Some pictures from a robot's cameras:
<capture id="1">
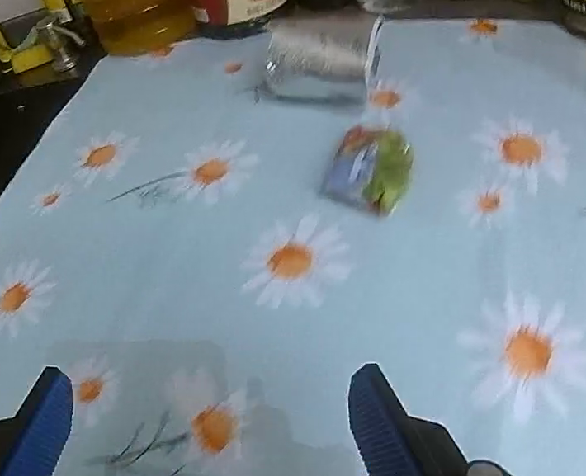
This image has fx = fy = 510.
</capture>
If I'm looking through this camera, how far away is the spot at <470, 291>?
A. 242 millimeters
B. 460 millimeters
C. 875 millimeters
A
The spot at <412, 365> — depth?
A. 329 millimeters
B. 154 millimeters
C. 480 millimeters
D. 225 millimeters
D
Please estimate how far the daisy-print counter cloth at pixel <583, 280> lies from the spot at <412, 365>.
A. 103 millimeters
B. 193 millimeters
A
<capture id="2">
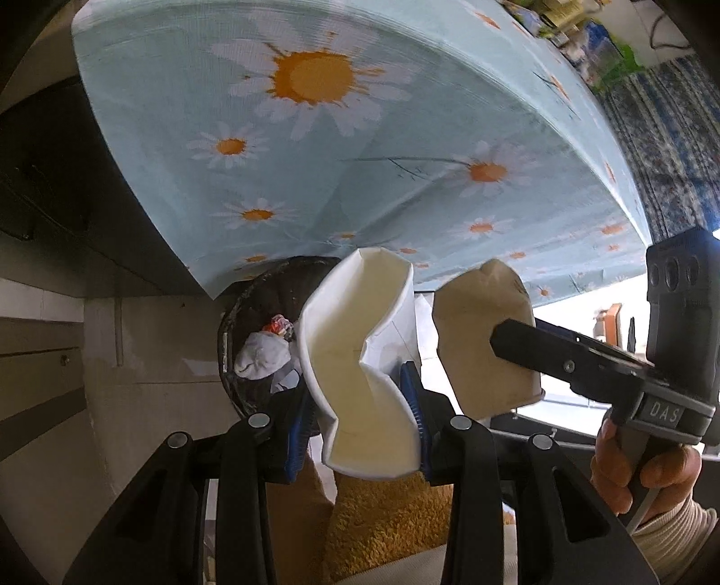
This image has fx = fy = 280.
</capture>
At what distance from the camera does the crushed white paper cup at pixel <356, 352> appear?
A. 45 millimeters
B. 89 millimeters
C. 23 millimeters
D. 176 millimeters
B
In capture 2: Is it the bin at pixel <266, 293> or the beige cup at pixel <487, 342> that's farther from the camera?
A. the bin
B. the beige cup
A
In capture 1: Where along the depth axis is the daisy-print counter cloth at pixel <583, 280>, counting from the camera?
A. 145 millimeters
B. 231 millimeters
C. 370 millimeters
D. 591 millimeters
B
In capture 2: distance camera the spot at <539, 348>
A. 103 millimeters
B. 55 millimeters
A
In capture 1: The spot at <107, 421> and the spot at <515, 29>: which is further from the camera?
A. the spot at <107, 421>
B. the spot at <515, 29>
B
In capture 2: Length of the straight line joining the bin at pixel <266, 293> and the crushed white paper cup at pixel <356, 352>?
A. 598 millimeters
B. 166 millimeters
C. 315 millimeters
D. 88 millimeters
C
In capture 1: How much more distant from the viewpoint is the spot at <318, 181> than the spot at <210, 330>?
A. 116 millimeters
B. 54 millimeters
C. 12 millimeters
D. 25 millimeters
B
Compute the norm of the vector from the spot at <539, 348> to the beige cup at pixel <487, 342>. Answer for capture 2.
31 millimeters.
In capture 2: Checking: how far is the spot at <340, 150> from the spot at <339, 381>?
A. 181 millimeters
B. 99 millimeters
B
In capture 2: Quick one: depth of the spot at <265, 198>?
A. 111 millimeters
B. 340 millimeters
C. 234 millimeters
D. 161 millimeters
D
